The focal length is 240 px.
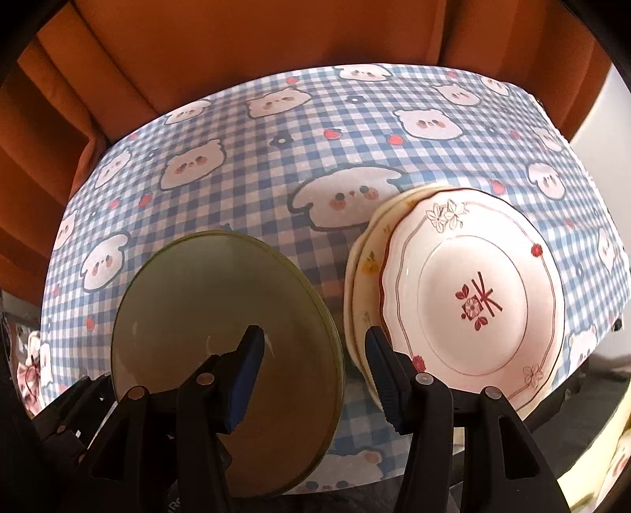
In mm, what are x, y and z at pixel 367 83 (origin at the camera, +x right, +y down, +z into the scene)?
(94, -327, 323)

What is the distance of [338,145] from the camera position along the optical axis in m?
0.262

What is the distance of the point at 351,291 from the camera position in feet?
0.524

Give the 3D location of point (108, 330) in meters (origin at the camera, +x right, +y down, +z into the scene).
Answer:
(-0.242, 0.071, 0.203)

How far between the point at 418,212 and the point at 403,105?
258 millimetres

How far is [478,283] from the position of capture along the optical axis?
164 millimetres

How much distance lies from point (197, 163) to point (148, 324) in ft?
0.811

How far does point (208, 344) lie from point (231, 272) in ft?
0.160

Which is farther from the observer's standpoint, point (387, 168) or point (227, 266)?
point (387, 168)

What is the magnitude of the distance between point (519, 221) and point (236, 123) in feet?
1.232

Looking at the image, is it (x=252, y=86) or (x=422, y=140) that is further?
(x=252, y=86)

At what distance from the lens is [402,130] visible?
10.56 inches

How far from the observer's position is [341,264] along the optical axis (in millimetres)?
208

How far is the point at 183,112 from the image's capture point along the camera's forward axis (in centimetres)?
34.6

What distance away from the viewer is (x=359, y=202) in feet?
0.753

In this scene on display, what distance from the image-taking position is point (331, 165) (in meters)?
0.250
